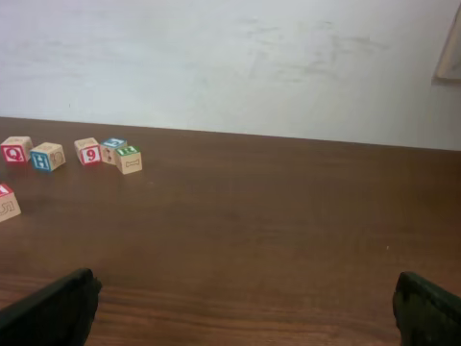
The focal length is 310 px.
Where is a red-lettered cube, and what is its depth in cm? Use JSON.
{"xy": [17, 145], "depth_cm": 46.3}
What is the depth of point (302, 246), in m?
0.36
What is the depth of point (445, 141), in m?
0.63
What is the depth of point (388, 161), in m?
0.57
